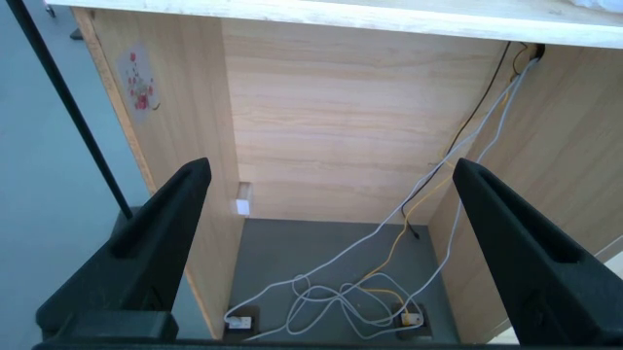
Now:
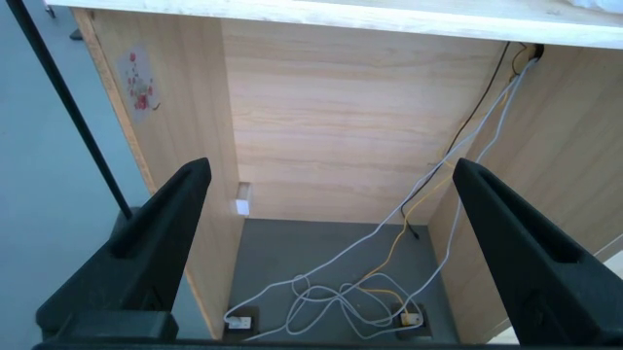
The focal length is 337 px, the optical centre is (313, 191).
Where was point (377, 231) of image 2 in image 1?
[377, 231]
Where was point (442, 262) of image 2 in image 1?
[442, 262]
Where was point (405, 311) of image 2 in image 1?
[405, 311]
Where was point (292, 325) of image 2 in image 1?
[292, 325]
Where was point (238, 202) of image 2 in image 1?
[238, 202]
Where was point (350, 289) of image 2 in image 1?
[351, 289]
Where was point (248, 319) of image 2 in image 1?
[249, 319]
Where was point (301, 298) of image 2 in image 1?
[301, 298]
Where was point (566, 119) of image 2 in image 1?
[567, 119]
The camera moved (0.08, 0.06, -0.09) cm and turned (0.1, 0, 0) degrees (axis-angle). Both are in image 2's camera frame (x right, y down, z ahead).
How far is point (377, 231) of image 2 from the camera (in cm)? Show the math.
In image 1: (377, 231)
Lens distortion: small
With the camera's turn undone = (377, 231) rotated by (-0.1, 0, 0) degrees = (377, 232)
Shift in y = 232 − 231 = 1 px, too small to triangulate
Estimated depth ≈ 127.0 cm
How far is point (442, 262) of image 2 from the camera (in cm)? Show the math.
In image 1: (442, 262)
Lens distortion: small
With the camera's turn undone = (442, 262) rotated by (-0.1, 0, 0) degrees = (442, 263)
Shift in y = 263 − 262 = 1 px, too small to triangulate
Estimated depth ≈ 119.1 cm
